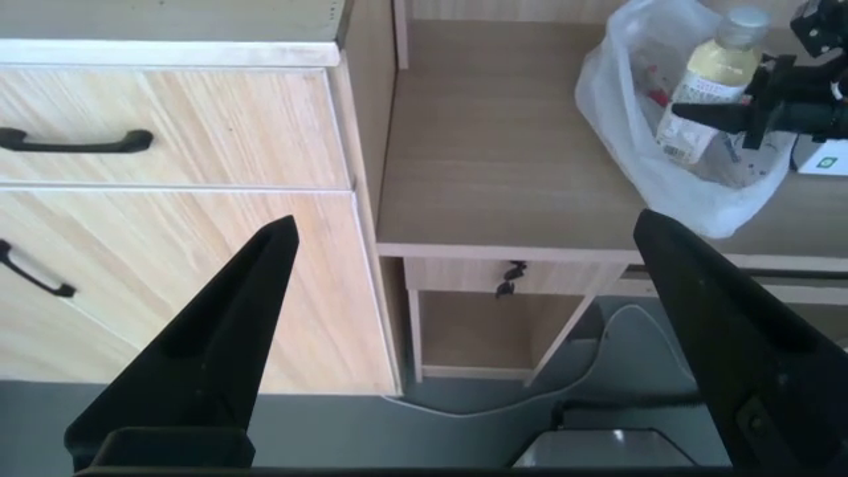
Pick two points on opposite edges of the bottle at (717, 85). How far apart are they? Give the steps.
Physical size ≈ 5.9 cm
Endpoints: (686, 66), (738, 98)
Size in pixels = sqrt((738 - 686)^2 + (98 - 66)^2) = 61 px
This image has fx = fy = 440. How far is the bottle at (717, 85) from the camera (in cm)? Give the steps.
Distance from the camera = focal length * physical size / size in pixels = 440 * 5.9 / 61 = 42.6 cm
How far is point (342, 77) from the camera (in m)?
0.327
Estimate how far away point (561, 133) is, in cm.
61.1
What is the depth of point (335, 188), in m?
0.410
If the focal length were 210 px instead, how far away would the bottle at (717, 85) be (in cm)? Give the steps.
Distance from the camera = focal length * physical size / size in pixels = 210 * 5.9 / 61 = 20.3 cm
